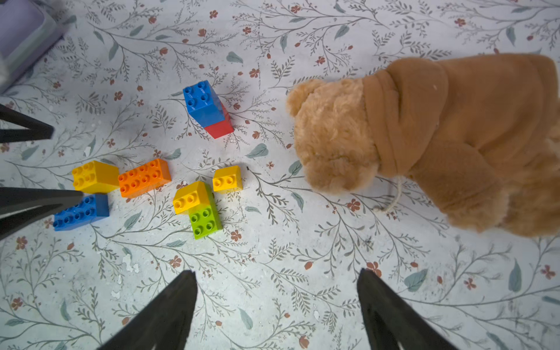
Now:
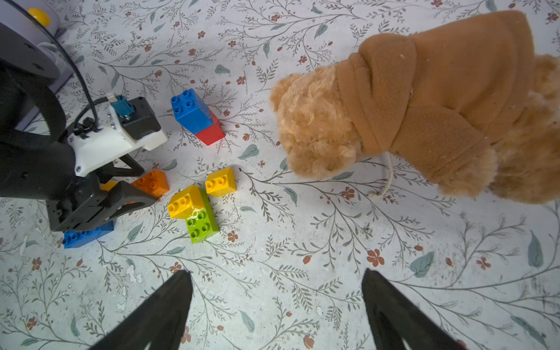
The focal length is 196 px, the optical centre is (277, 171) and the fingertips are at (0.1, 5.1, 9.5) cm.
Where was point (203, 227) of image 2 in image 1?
[208, 225]
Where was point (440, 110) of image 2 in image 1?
[463, 146]
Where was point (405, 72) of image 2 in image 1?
[435, 104]
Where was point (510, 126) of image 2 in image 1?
[520, 168]
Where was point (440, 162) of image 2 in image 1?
[455, 197]
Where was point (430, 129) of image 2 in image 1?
[450, 164]
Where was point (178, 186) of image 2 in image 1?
[181, 177]
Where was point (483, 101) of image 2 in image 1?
[503, 143]
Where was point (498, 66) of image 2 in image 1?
[523, 112]
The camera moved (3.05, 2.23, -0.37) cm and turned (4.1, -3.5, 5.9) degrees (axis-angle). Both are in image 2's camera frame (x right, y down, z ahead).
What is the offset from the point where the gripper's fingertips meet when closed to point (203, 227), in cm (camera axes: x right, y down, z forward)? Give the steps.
Same point in image 1: (208, 225)
Lens distortion: small
With the camera's turn undone = (208, 225) rotated by (-4.1, 3.5, -5.9) degrees = (226, 246)
Parallax in x = 226 - 203 = 23 px
Pixels from centre = 226 - 277 = -51 px
Depth = (focal length * move right - pixels from centre * move ahead) / parallax = (196 * 3.05 - (-51) * (-0.37)) / 23 = (597.8 - 18.87) / 23 = 578.93 / 23 = 25.2 cm
Right of the camera ~ -9.5 cm
Down from the camera ~ 6.7 cm
From the fingertips = (right, down, depth) - fingertips = (-9.5, 6.7, 25.2) - (0.1, 5.1, 9.5) = (-9.6, 1.6, 15.7) cm
Would closing now pinch that exact spot? no
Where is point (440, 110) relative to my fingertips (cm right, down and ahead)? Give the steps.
Same point in image 1: (463, 146)
Lens distortion: small
With the camera's turn undone = (463, 146) rotated by (-4.1, 3.5, -5.9) degrees = (482, 138)
Parallax in x = 482 - 440 = 42 px
Pixels from centre = 482 - 277 = 205 px
Depth = (focal length * move right - pixels from centre * move ahead) / parallax = (196 * 3.05 - 205 * (-0.37)) / 42 = (597.8 - (-75.85)) / 42 = 673.65 / 42 = 16.0 cm
Right of the camera ~ 13.4 cm
Down from the camera ~ -4.7 cm
From the fingertips = (right, down, depth) - fingertips = (13.4, -4.7, 16.0) - (0.1, 5.1, 9.5) = (13.3, -9.8, 6.5) cm
Would closing now pinch that exact spot? no
